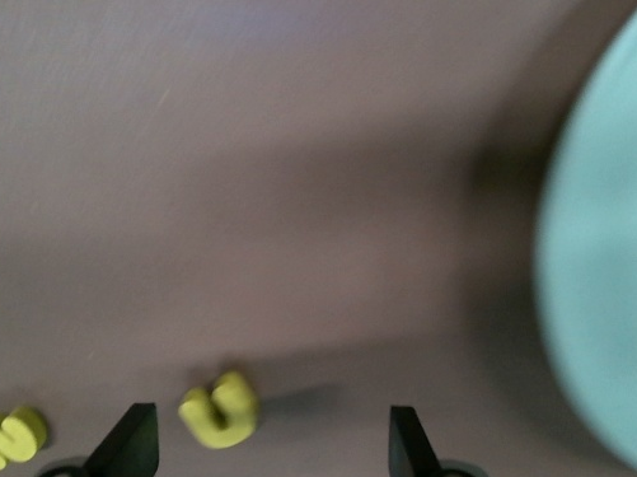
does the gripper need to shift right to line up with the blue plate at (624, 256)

Yes

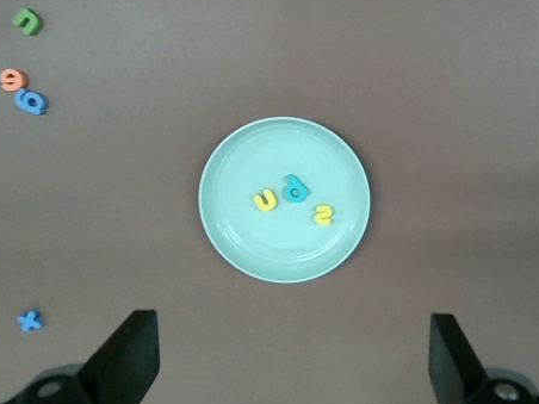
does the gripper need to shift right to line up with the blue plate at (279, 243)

No

